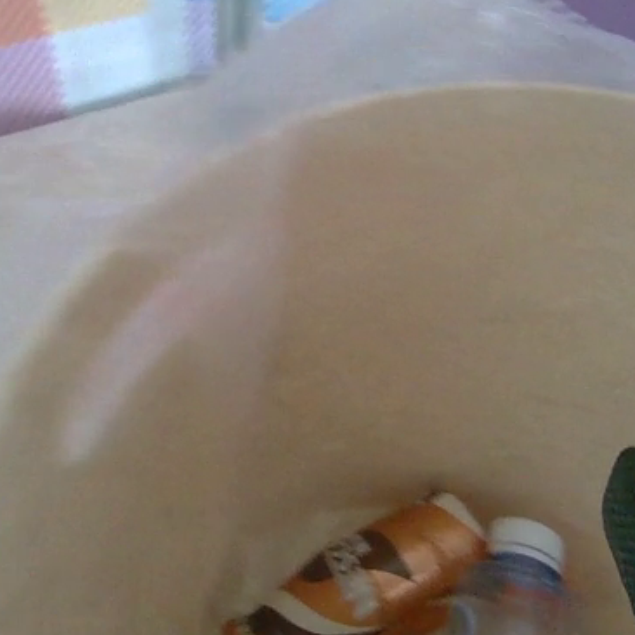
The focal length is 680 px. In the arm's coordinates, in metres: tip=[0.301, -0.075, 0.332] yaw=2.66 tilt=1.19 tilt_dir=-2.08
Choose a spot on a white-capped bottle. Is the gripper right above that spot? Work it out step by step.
White-capped bottle: at (516, 576)
Where the gripper would land: below the picture
Gap right in the picture ≈ 0.129 m
Gap up in the picture ≈ 0.054 m
Picture right, in the arm's axes = (cos(yaw), sin(yaw)) = (cos(2.66), sin(2.66)) = (-0.886, 0.463)
Picture up, in the arm's axes = (-sin(yaw), cos(yaw)) = (-0.463, -0.886)
Move = gap right × picture right + gap up × picture up = 0.129 × (-0.886, 0.463) + 0.054 × (-0.463, -0.886) = (-0.139, 0.012) m
Goal = tip + move = (0.301, -0.075) + (-0.139, 0.012) = (0.162, -0.063) m
Distance to move = √((-0.139)² + 0.012²) = 0.140 m
Lined up (within 0.02 m)? 0.140 ≥ 0.02, so no
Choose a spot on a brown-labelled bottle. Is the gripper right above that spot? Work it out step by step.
Brown-labelled bottle: at (377, 569)
Where the gripper would land: below the picture
Gap right in the picture ≈ 0.069 m
Gap up in the picture ≈ 0.062 m
Picture right, in the arm's axes = (cos(yaw), sin(yaw)) = (cos(2.66), sin(2.66)) = (-0.886, 0.463)
Picture up, in the arm's axes = (-sin(yaw), cos(yaw)) = (-0.463, -0.886)
Move = gap right × picture right + gap up × picture up = 0.069 × (-0.886, 0.463) + 0.062 × (-0.463, -0.886) = (-0.090, -0.023) m
Goal = tip + move = (0.301, -0.075) + (-0.090, -0.023) = (0.211, -0.098) m
Distance to move = √((-0.090)² + (-0.023)²) = 0.093 m
Lined up (within 0.02 m)? 0.093 ≥ 0.02, so no
